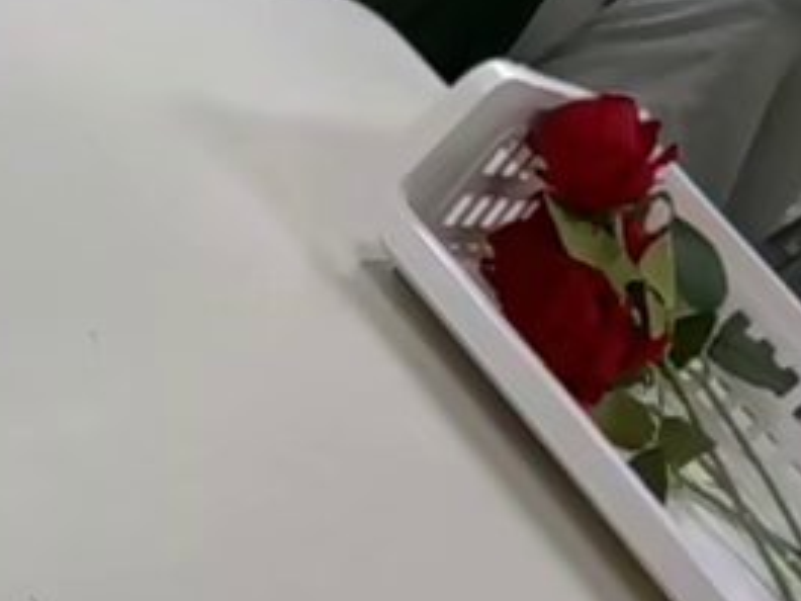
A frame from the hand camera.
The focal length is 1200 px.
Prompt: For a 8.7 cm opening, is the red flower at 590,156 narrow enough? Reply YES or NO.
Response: YES

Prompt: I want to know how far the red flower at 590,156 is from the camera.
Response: 0.656 m

